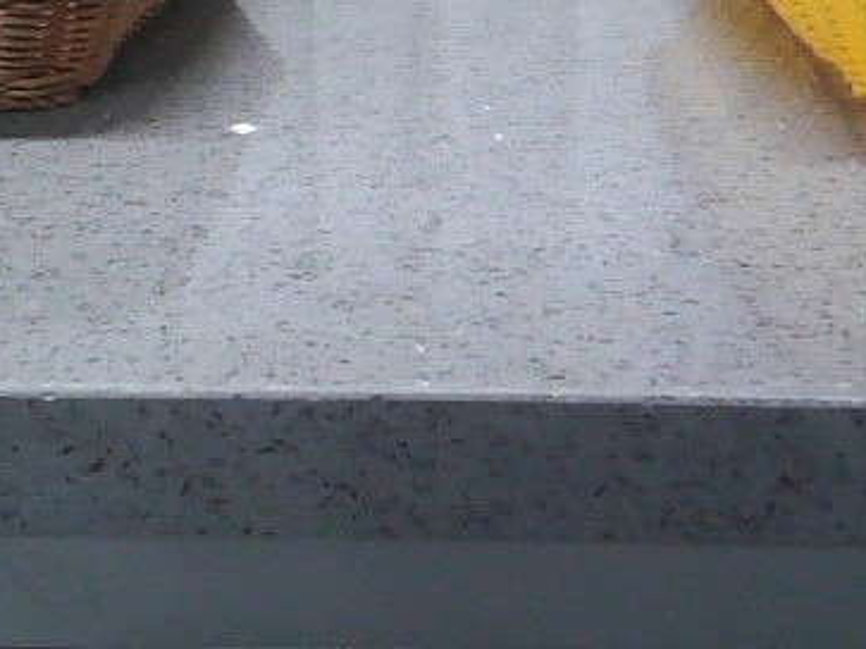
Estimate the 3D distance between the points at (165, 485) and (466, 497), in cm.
6.7
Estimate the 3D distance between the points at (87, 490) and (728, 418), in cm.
14.2
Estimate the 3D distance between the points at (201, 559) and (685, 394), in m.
0.13
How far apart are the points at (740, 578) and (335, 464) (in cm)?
11.0
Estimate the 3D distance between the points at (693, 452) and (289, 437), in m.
0.09
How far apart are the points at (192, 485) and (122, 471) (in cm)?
1.5
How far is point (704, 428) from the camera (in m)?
0.25
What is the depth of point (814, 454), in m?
0.25
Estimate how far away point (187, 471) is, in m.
0.26
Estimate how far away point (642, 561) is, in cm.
29.2
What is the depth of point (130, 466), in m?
0.26
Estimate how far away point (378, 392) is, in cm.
25.2
